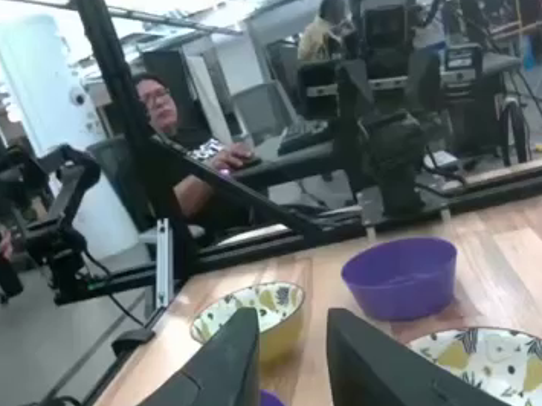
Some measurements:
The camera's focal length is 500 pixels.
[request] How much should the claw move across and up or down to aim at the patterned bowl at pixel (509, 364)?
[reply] 16.3 centimetres right and 13.4 centimetres down should do it.
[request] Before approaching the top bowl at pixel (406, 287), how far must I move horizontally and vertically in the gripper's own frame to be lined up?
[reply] Aligning the claw with the top bowl at pixel (406, 287) in the tool frame takes 14.2 centimetres right and 15.1 centimetres down.
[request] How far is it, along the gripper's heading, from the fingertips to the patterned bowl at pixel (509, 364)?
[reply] Estimated 17.9 centimetres.
